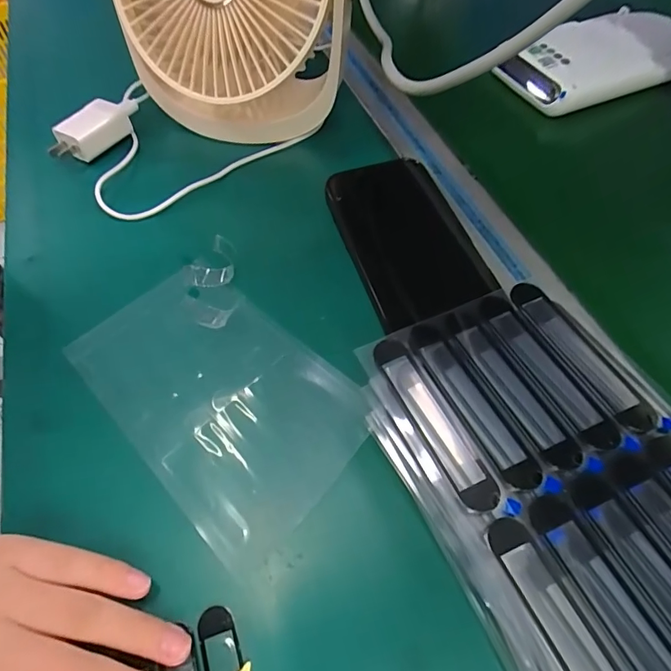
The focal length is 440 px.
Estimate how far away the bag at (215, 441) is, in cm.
25.1
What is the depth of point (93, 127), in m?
0.35
